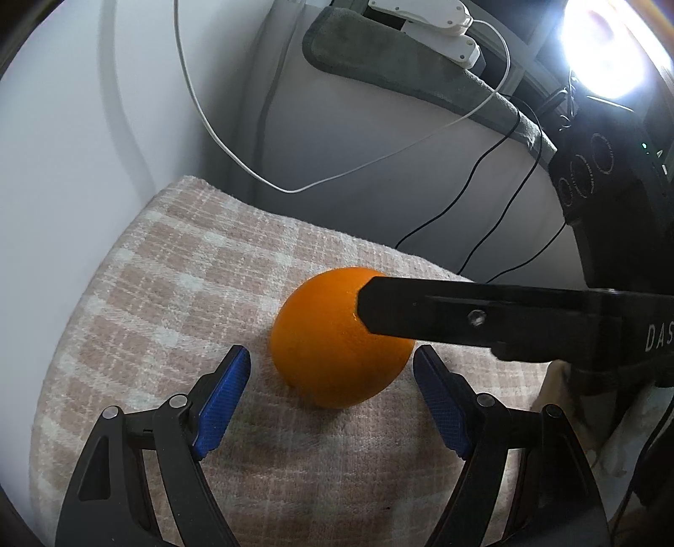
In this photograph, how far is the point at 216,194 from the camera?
190 mm

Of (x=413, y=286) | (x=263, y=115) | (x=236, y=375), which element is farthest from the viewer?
(x=263, y=115)

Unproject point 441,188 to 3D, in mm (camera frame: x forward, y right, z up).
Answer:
(321, 151, 127)

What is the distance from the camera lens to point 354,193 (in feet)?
1.14

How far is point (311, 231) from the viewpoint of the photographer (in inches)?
8.07

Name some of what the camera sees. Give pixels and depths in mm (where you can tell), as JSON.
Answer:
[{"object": "large orange", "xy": [333, 345], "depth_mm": 94}, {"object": "bright lamp", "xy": [607, 46]}, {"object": "beige checked cloth", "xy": [177, 269], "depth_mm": 140}]

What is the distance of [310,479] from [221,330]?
0.09 metres

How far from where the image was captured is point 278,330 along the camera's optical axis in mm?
106

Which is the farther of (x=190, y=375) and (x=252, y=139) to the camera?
(x=252, y=139)

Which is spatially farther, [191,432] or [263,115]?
[263,115]

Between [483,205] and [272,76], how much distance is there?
0.34 m

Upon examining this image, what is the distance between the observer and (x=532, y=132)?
0.745 feet

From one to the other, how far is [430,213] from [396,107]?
16.3 cm

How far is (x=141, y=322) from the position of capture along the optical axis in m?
0.11

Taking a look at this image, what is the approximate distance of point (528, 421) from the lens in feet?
0.18

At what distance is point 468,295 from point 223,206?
182mm

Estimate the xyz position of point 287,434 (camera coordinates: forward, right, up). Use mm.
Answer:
(109, -22, -76)

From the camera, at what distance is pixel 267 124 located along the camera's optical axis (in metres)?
0.28
